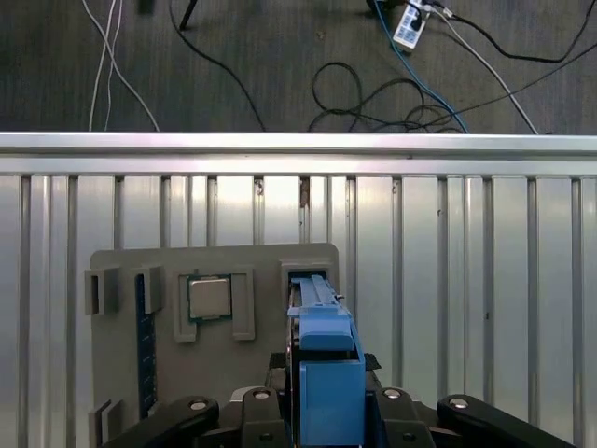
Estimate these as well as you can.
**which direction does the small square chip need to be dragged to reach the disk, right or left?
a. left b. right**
b.

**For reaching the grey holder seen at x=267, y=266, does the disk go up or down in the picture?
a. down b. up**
b.

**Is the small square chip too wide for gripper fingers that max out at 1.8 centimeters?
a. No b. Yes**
b.

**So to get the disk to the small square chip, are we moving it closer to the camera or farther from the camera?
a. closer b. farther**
b.

